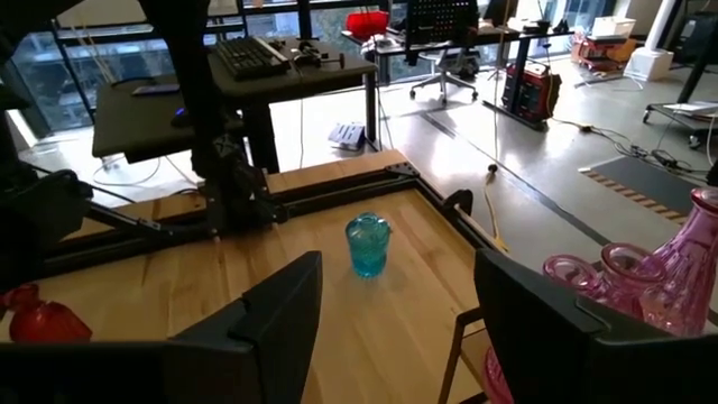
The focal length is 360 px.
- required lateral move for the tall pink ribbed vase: Right
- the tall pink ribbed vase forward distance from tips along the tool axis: 5 inches
